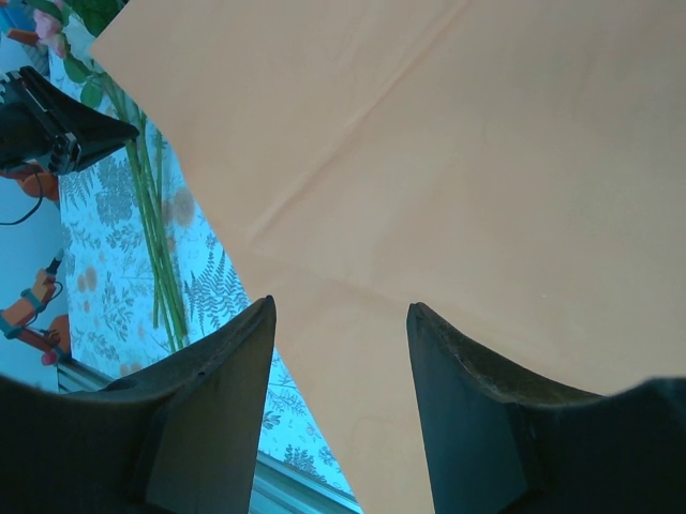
Q: Relative to the gripper, how far over to the left or right is the paper @ (475, 160)?
A: left: 8.6 cm
B: right: 8.6 cm
A: B
Q: How much further along its pointing direction must the tool tip go to reach the level of the paper @ (475, 160)?
A: 29.5 cm
B: 7.1 cm
C: 14.5 cm
D: 60.1 cm
A: C
